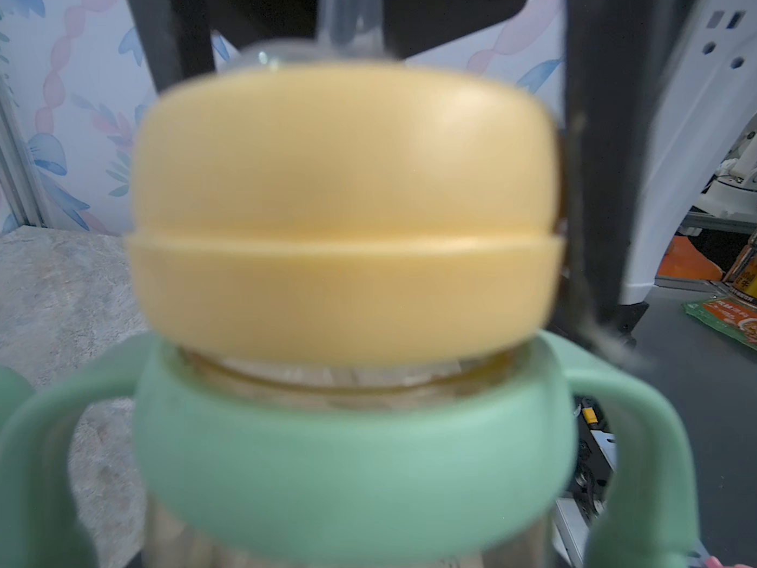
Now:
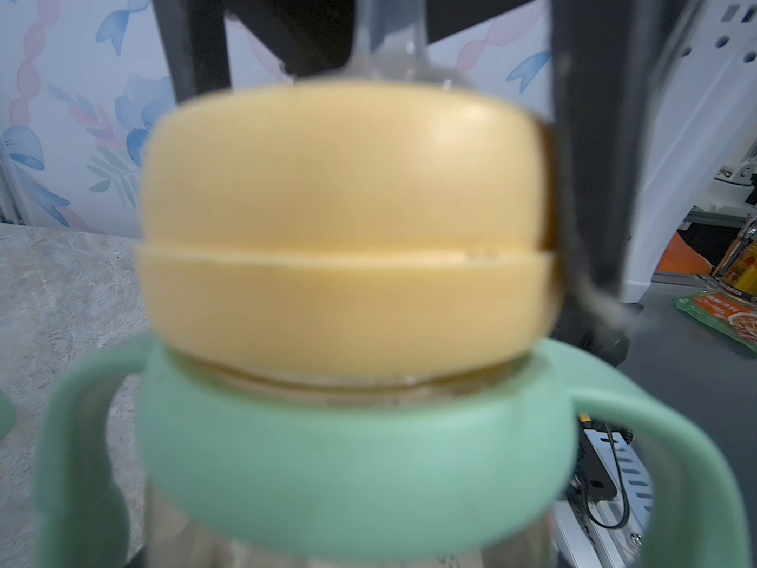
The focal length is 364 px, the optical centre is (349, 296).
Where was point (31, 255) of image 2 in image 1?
[54, 256]
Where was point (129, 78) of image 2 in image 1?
[148, 88]
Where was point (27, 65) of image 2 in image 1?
[53, 76]
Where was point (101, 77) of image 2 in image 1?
[122, 87]
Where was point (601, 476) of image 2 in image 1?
[607, 475]
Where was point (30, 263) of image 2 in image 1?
[53, 264]
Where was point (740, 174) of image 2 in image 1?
[752, 180]
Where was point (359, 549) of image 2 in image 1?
moved
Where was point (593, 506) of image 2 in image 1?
[598, 504]
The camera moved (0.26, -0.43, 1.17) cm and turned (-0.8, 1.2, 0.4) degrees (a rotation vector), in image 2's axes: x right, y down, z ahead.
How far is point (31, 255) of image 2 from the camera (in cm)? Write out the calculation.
Same point in image 1: (54, 256)
Lens distortion: small
Without the rotation = (54, 256) rotated by (0.8, -1.2, -0.4) degrees = (40, 252)
Disparity in x = 40 - 31 = 9 px, too small to triangulate
Estimated depth: about 49.9 cm
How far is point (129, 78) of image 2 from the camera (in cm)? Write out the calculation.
Same point in image 1: (148, 88)
Lens distortion: small, but non-square pixels can throw off triangulation
Estimated depth: about 51.4 cm
